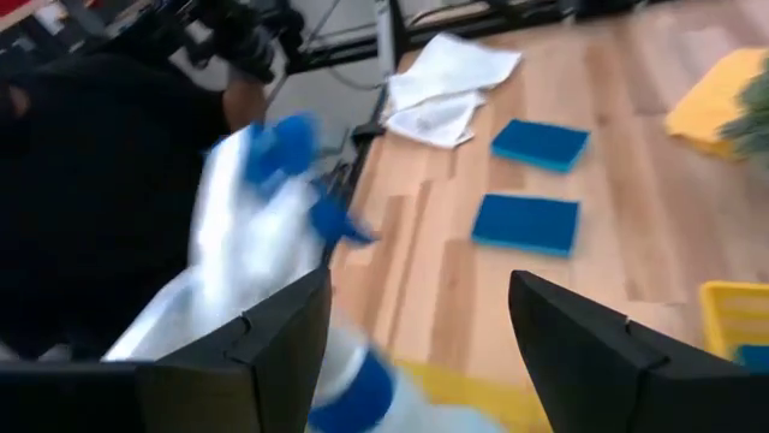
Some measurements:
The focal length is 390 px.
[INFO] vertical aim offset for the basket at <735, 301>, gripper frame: down: 102 millimetres
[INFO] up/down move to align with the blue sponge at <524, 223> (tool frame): down: 99 millimetres
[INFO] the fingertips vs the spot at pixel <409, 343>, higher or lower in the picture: higher
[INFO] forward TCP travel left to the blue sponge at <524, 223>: 302 millimetres
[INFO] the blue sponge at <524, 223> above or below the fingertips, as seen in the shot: above
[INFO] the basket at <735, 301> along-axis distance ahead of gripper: 151 millimetres
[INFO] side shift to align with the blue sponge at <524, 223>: right: 141 millimetres
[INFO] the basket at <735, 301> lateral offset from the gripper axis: right: 248 millimetres
